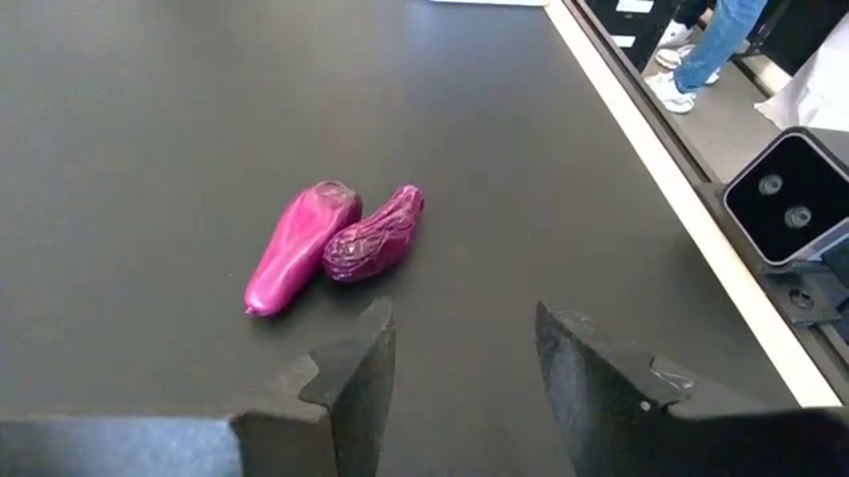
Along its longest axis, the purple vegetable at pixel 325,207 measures 0.055 m.
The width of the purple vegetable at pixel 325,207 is 0.020 m.
